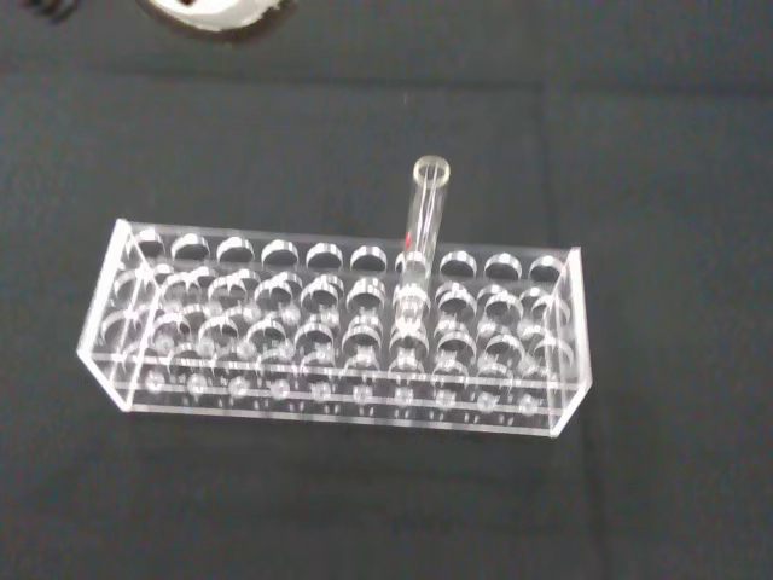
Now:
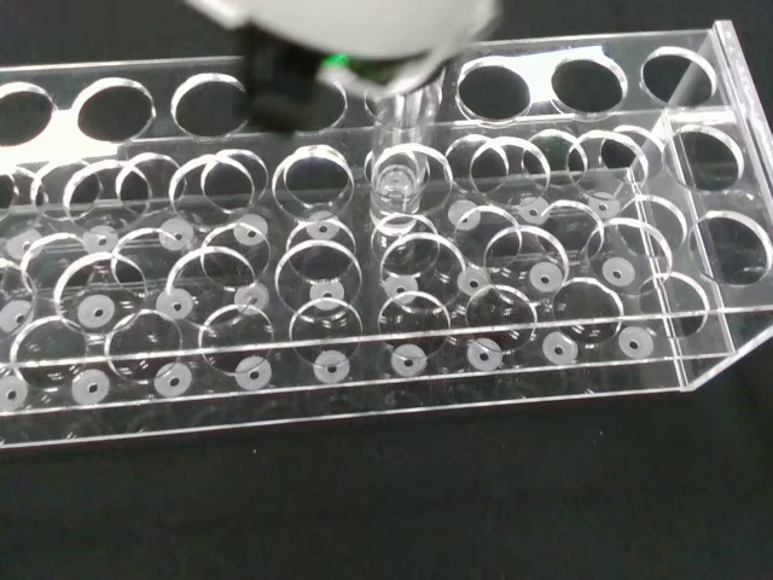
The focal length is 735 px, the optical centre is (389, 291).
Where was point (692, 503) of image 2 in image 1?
[544, 493]
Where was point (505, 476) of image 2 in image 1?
[446, 464]
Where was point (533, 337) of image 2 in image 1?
[473, 394]
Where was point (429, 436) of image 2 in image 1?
[409, 438]
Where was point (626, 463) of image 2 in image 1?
[512, 468]
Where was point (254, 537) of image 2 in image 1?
[311, 474]
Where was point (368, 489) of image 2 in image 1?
[373, 460]
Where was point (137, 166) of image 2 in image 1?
[286, 282]
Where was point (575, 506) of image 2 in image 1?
[480, 485]
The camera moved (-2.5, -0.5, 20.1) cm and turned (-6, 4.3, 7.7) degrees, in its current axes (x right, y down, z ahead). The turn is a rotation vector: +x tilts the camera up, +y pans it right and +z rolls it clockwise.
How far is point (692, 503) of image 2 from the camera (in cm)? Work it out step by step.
Same point in image 1: (544, 493)
Lens distortion: small
Without the rotation = (544, 493) rotated by (6, -4.3, -7.7) degrees = (504, 392)
Shift in x = 504 - 692 = -188 px
Pixels from centre = 504 - 389 = 115 px
Depth = (focal length * move right - pixels from centre * move ahead) / shift = (735 * (-2.5) - 115 * 20.1) / (-188) = (-1837.5 - 2311.5) / (-188) = -4149 / (-188) = 22.1 cm
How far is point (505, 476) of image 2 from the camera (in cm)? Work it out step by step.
Same point in image 1: (446, 464)
Lens distortion: small
Without the rotation = (446, 464) rotated by (6, -4.3, -7.7) degrees = (407, 379)
Shift in x = 407 - 505 = -98 px
Pixels from centre = 407 - 389 = 18 px
Depth = (focal length * move right - pixels from centre * move ahead) / shift = (735 * (-2.5) - 18 * 20.1) / (-98) = (-1837.5 - 361.8) / (-98) = -2199.3 / (-98) = 22.4 cm
